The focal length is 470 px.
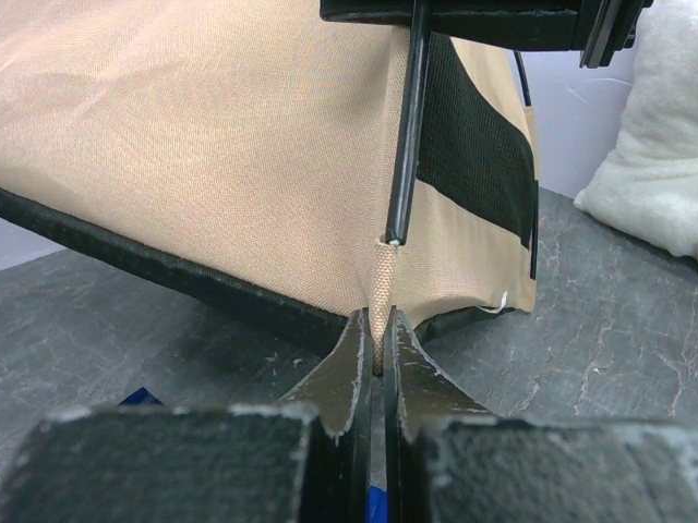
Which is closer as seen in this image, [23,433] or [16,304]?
[23,433]

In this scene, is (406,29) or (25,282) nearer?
(406,29)

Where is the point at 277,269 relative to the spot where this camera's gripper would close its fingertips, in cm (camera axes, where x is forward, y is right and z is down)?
(2.5, -3.6, -1.6)

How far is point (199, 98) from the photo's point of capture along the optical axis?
0.674ft

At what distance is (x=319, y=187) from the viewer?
0.171 meters

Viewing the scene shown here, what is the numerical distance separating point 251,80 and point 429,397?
0.164 metres

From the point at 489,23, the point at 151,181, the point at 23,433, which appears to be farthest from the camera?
the point at 23,433

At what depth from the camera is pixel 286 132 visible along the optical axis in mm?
184

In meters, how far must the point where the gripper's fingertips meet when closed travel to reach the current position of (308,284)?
0.032

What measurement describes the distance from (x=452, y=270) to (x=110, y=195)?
6.00 inches

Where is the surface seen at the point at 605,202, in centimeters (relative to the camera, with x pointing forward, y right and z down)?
(60.0, 34.2, -7.9)

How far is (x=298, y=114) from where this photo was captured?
0.603ft

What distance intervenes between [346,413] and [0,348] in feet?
1.705

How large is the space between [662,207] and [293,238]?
533mm

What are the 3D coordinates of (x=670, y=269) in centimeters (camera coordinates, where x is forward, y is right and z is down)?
(53.8, 39.0, 1.0)

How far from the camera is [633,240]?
594 millimetres

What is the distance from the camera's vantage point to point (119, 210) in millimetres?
205

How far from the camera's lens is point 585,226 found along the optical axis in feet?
2.053

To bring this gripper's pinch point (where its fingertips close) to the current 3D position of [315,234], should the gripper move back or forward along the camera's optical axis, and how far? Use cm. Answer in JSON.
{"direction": "forward", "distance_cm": 2.0}

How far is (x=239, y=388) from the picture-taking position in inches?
16.52

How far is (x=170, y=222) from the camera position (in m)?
0.195

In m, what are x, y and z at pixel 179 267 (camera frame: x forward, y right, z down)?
(0.191, -0.066, 0.002)

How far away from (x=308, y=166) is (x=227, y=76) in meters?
0.063

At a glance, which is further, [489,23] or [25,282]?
[25,282]

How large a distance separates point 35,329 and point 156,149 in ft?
1.258

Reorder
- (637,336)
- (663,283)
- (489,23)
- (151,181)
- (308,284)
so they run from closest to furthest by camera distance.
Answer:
(489,23)
(308,284)
(151,181)
(637,336)
(663,283)

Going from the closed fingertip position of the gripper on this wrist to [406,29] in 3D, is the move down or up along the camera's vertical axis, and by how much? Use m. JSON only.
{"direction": "up", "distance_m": 0.093}
